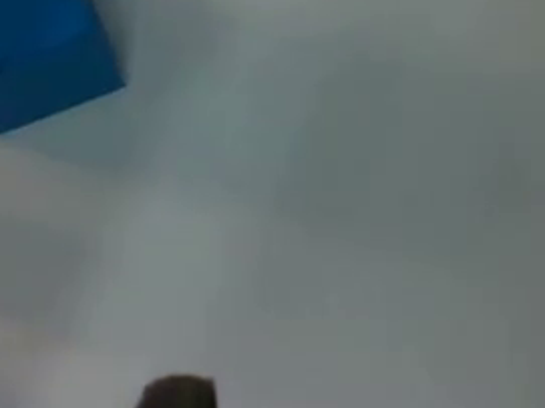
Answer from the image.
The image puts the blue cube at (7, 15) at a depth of thirty-six centimetres.
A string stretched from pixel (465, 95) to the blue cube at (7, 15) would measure fifteen centimetres.
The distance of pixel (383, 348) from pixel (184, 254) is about seven centimetres.
